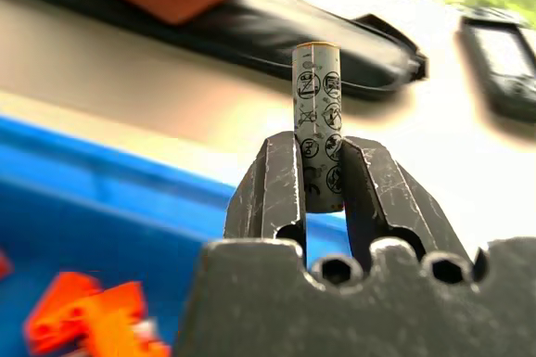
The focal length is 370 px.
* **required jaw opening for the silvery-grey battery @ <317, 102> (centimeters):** 1.3
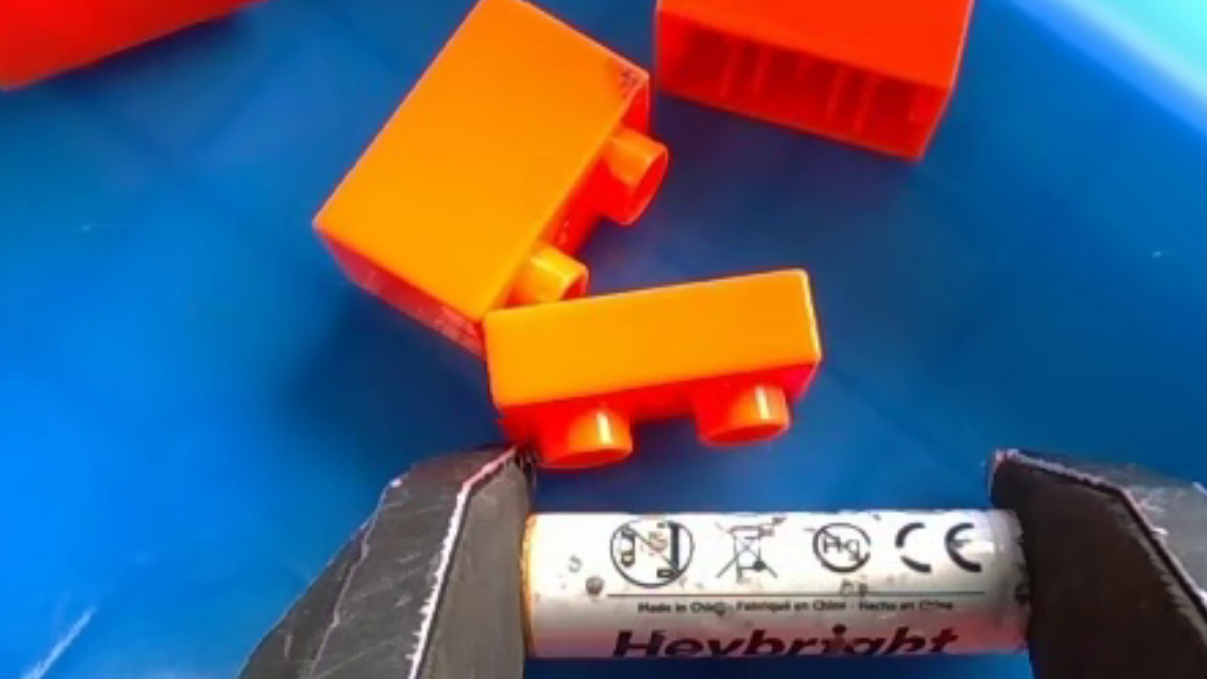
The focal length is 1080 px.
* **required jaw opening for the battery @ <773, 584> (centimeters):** 1.3
